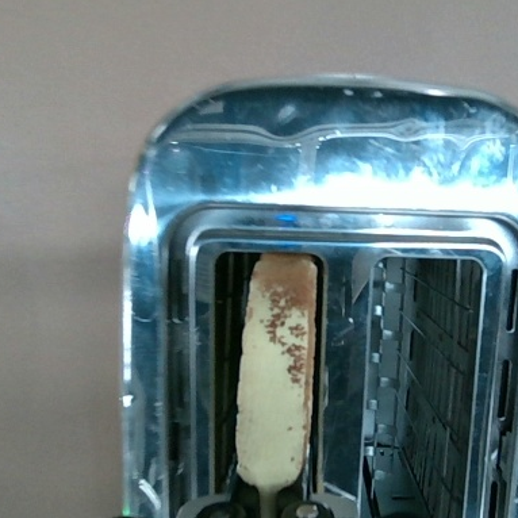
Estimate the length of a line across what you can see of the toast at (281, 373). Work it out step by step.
Real size ≈ 1.8 cm
Edge pixels: (239, 371), (312, 375)
Apparent size = sqrt((312 - 239)^2 + (375 - 371)^2) = 73 px
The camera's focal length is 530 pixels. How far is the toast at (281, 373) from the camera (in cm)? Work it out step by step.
Depth = focal length * real size / apparent size = 530 * 1.8 / 73 = 13.1 cm
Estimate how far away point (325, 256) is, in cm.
16.9
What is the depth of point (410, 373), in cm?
31.8
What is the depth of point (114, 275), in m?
0.350
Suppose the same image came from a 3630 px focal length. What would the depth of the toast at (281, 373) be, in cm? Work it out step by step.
Depth = focal length * real size / apparent size = 3630 * 1.8 / 73 = 89.5 cm
